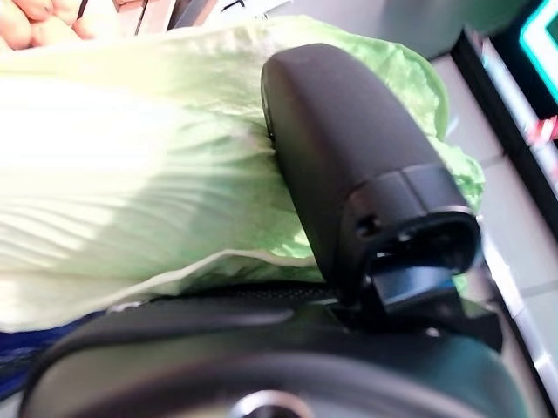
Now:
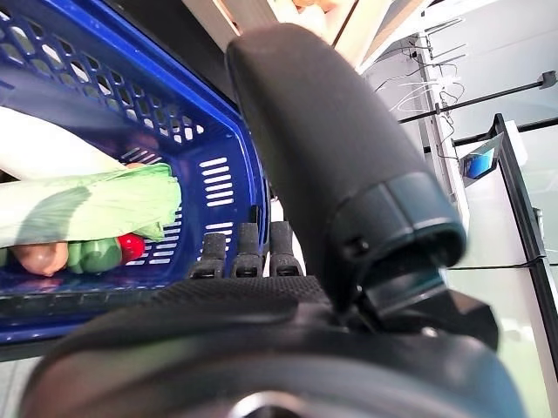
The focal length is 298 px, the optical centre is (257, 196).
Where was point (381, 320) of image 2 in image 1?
on the gripper
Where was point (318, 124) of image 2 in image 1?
moved
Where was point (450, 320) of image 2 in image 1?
on the gripper
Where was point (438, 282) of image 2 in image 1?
on the gripper
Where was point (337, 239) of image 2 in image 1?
on the gripper
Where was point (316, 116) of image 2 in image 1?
moved
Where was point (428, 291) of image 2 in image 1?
on the gripper
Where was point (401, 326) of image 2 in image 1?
on the gripper
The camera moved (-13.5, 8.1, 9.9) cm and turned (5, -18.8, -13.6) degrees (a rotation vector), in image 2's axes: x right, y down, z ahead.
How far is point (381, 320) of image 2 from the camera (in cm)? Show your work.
Same point in image 1: it moves with the camera, so can't triangulate
Depth by eye: about 6.0 cm
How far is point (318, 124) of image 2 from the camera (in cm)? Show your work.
Same point in image 1: it moved, so can't triangulate
Depth by eye: about 6.4 cm
